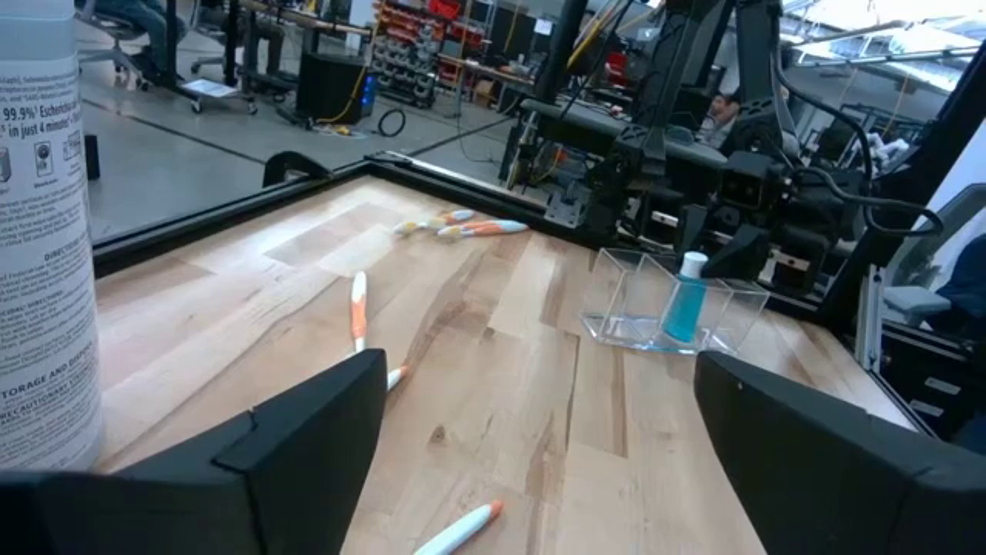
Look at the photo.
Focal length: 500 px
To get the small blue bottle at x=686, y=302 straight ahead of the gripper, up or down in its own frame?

down

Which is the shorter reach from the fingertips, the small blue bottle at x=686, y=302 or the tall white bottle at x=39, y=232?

the tall white bottle

